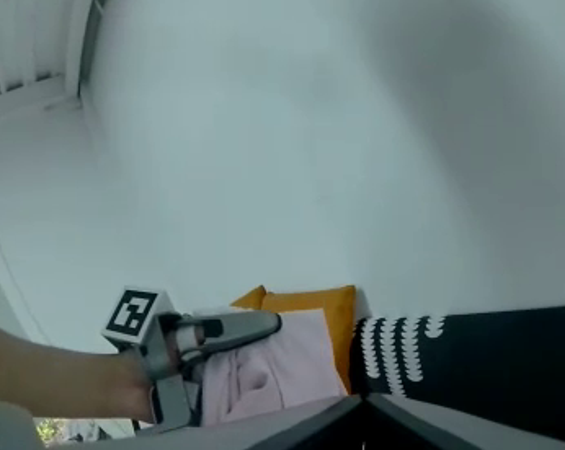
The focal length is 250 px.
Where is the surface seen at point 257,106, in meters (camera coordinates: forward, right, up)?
(0.724, -0.083, 0.336)

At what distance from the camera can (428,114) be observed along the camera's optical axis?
0.41 meters

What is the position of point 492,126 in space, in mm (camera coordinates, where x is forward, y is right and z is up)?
(330, 348, 199)

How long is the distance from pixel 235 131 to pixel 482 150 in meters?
0.70

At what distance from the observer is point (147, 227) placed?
1853mm

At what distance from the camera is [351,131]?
1.780ft

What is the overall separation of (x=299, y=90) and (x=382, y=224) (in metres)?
0.39

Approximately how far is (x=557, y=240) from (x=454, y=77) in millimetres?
367

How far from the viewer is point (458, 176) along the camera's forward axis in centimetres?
40.1

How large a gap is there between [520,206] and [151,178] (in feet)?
5.48

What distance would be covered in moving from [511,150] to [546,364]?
0.46m

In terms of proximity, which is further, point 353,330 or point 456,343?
point 353,330

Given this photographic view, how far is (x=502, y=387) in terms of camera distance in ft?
1.08

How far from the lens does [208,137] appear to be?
0.94 metres

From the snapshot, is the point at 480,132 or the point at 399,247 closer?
the point at 480,132

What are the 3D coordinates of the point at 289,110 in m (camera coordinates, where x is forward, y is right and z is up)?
(0.647, 0.008, 0.297)

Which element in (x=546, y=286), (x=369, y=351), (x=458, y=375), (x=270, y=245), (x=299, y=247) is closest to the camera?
(x=546, y=286)

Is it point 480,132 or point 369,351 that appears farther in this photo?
point 369,351

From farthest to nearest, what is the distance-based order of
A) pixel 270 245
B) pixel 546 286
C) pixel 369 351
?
pixel 270 245 > pixel 369 351 > pixel 546 286

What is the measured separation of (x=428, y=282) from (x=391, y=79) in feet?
1.53

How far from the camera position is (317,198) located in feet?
2.22

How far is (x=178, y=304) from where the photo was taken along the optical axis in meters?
2.00

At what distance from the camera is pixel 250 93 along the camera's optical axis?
725mm
